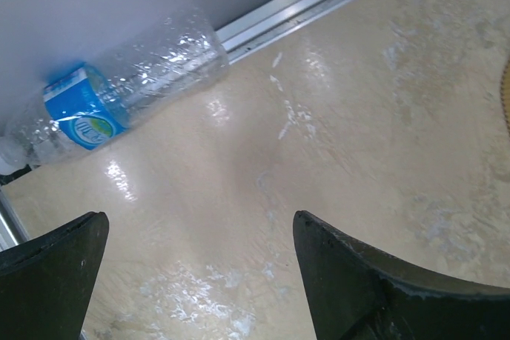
If the robot was trying to centre the bottle @ (115, 90), did its aim overshoot to the left? no
From the viewpoint of someone looking out from the camera, is the bottle @ (115, 90) on their right or left? left
A crop window starts centred on the image; to move it farther from the blue label @ (87, 123), should it slide left or right? right
